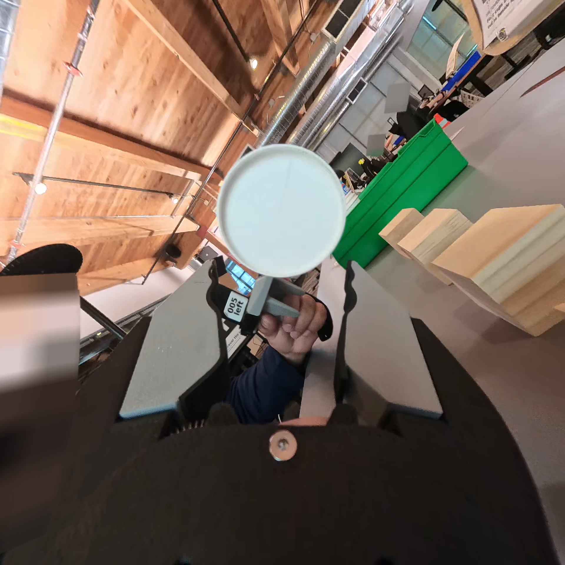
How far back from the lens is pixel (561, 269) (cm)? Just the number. 12.2
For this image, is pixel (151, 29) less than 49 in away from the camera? no
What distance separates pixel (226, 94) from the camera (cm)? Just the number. 330.9
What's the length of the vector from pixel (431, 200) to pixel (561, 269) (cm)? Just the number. 38.7
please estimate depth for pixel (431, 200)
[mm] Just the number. 450
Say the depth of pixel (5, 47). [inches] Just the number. 45.9
